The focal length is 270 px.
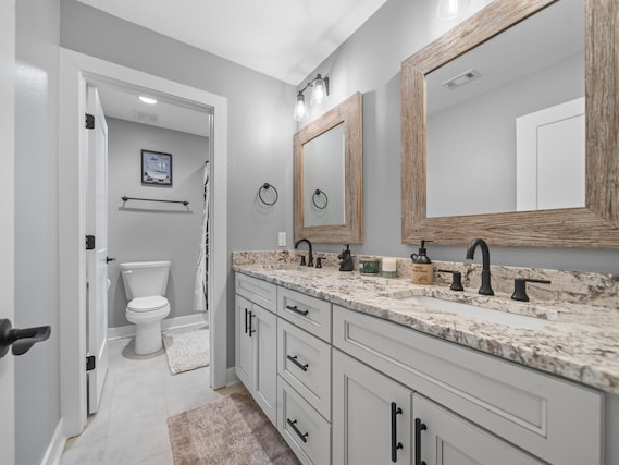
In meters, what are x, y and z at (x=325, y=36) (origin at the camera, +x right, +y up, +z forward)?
(0.11, 1.32, 1.80)

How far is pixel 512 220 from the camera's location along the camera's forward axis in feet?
3.25

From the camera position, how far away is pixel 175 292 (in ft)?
10.5

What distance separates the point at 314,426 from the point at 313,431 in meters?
0.03

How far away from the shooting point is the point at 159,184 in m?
3.14

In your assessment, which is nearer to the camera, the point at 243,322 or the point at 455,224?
the point at 455,224

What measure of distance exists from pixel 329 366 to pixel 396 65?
61.2 inches

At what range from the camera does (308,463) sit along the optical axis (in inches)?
44.2

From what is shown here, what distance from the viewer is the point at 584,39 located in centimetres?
82

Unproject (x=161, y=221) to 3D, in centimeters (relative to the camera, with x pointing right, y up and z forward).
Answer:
(-170, 13, 315)

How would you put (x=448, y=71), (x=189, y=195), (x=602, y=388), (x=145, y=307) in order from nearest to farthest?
(x=602, y=388), (x=448, y=71), (x=145, y=307), (x=189, y=195)

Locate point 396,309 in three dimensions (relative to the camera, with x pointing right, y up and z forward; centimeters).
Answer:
(25, -22, 76)

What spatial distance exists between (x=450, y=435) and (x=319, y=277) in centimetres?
92

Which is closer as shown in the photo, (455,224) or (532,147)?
(532,147)

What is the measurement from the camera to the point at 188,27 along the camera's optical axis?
5.76 feet

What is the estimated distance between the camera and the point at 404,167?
4.56 feet

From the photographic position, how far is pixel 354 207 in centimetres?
171

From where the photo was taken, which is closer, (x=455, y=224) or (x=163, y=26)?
(x=455, y=224)

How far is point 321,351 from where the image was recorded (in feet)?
3.44

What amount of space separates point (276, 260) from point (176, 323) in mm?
1790

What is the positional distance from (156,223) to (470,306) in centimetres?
320

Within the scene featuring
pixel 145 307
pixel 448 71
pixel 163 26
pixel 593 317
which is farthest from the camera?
pixel 145 307

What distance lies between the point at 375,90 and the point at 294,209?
3.58 feet
